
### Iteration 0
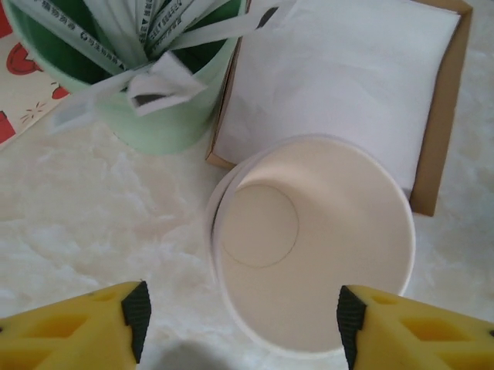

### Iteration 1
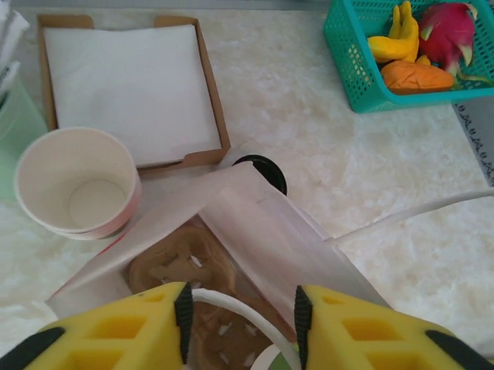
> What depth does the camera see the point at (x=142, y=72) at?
0.419 m
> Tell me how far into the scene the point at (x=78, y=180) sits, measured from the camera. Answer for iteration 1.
0.322 m
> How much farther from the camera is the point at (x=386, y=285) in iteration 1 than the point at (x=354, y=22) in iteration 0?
0.184 m
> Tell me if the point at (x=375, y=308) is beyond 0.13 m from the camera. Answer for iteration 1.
No
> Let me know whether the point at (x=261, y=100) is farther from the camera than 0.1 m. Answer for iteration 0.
Yes
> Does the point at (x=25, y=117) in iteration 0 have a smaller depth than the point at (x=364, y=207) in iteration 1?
Yes
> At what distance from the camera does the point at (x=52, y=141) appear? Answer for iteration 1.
0.247 m
